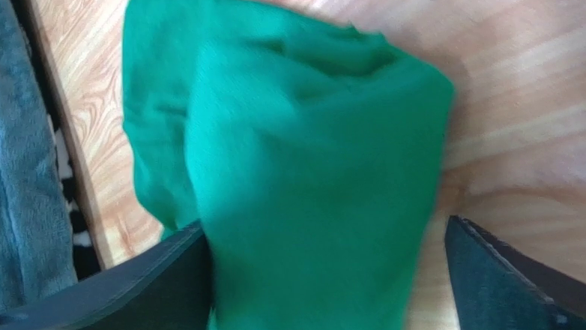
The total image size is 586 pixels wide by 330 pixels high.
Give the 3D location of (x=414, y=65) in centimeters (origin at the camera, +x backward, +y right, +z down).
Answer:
(-13.8, 3.6, -2.9)

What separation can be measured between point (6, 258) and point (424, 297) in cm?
32.2

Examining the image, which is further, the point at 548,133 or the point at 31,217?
the point at 31,217

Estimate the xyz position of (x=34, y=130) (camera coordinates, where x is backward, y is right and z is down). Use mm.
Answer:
(-381, -194, -26)

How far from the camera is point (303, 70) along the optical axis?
129 mm

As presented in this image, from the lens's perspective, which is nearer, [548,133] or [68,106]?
[548,133]

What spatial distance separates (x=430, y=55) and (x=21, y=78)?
347 millimetres

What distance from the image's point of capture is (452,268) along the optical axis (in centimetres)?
13.9

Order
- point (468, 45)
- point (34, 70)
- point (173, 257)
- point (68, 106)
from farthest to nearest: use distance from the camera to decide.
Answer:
point (34, 70)
point (68, 106)
point (468, 45)
point (173, 257)

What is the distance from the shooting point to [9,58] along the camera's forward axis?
383 mm

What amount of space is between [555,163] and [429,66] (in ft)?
0.143

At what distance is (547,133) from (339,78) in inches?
2.27

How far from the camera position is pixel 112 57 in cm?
31.6

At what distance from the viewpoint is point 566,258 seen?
12.4 cm

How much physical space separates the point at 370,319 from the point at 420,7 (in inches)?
3.67

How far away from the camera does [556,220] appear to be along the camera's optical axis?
0.409 feet

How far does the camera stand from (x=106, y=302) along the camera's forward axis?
87 millimetres

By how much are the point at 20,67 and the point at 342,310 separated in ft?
1.172

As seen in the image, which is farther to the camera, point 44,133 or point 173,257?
point 44,133

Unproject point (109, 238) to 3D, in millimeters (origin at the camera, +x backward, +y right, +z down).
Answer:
(-394, -144, 58)

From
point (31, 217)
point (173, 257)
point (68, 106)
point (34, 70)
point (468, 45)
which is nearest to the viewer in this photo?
point (173, 257)

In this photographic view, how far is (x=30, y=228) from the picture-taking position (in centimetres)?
36.9

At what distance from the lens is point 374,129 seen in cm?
12.5
